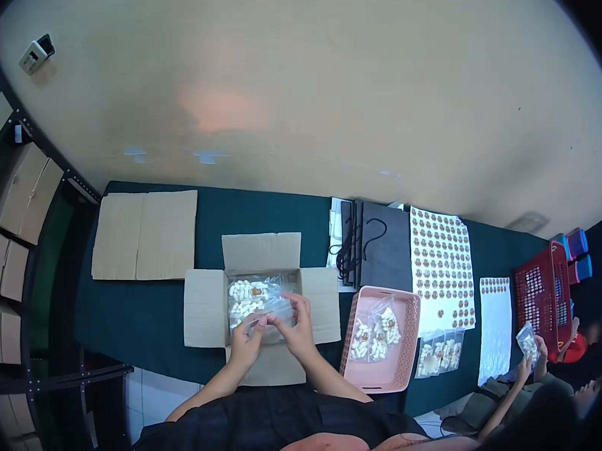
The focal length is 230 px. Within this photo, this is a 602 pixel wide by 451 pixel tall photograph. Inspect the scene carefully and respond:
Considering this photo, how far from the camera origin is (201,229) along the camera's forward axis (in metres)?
0.681

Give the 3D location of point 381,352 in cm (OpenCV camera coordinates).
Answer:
(25.6, 39.0, 60.9)

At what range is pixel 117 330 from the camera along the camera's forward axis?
0.493 meters

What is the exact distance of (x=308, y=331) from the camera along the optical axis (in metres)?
0.418

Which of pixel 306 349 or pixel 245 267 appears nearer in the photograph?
pixel 306 349

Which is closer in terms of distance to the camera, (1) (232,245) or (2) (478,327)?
(1) (232,245)

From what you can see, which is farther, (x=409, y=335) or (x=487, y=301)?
(x=487, y=301)

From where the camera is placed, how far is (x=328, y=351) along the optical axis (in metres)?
0.600

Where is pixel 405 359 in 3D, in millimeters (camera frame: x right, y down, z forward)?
(341, 424, 591)

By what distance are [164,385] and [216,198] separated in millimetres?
1268

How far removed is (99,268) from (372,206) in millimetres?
957

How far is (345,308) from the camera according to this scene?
2.308 ft

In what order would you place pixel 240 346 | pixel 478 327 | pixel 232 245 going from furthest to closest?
pixel 478 327, pixel 232 245, pixel 240 346

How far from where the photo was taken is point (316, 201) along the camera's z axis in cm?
80.9

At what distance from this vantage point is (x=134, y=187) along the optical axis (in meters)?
0.683

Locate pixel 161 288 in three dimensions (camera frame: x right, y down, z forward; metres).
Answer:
(-0.394, 0.179, 0.552)

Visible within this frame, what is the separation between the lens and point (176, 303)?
20.71 inches

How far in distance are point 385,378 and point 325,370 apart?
0.373 meters

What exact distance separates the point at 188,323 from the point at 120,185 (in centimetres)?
60.9

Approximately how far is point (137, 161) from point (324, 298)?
705 millimetres

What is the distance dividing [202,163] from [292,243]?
0.367 meters

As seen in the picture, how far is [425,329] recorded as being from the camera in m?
0.643

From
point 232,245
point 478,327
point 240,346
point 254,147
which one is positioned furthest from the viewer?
point 478,327
